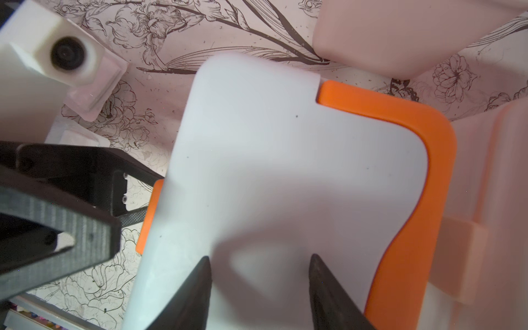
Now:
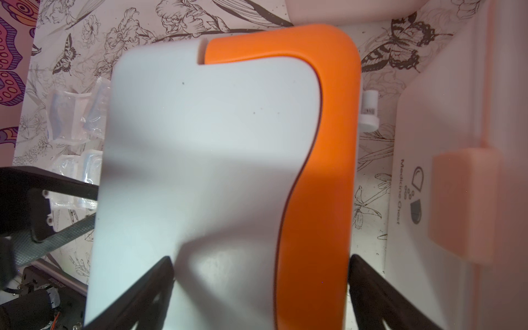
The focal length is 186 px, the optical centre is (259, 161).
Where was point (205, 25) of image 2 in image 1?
[222, 12]
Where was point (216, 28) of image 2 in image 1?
[234, 20]
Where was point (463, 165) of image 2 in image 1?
[464, 232]
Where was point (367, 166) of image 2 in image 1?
hidden
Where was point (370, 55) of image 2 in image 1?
hidden
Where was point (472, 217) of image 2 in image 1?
[467, 272]
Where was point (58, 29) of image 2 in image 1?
out of view
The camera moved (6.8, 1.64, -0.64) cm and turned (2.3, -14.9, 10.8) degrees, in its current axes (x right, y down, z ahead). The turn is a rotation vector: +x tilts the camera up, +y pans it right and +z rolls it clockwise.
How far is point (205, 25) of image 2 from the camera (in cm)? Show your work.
In image 1: (222, 12)
Lens distortion: small, but non-square pixels can throw off triangulation
Depth by eye ≈ 29.3 cm
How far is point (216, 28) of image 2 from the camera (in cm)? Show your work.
In image 1: (234, 20)
Lens distortion: small, but non-square pixels can throw off triangulation
Depth by eye ≈ 28.6 cm
